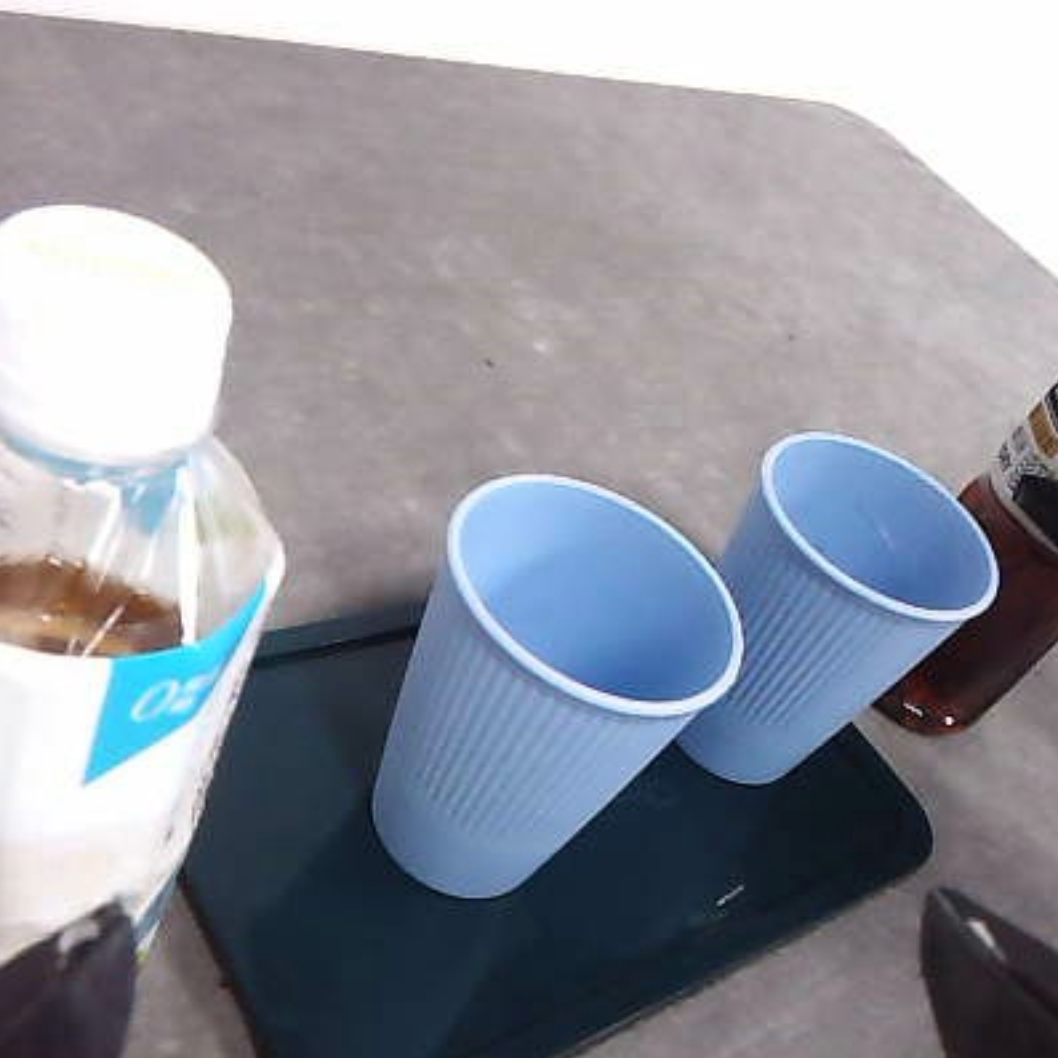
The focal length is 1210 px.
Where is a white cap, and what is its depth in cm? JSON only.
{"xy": [94, 347], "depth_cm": 14.6}
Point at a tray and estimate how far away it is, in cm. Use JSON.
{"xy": [395, 1000], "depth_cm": 33.4}
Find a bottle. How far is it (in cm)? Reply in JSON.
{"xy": [59, 566], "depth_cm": 16.2}
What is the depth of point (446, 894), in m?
0.362
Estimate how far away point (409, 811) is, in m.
0.345
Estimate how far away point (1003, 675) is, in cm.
47.6
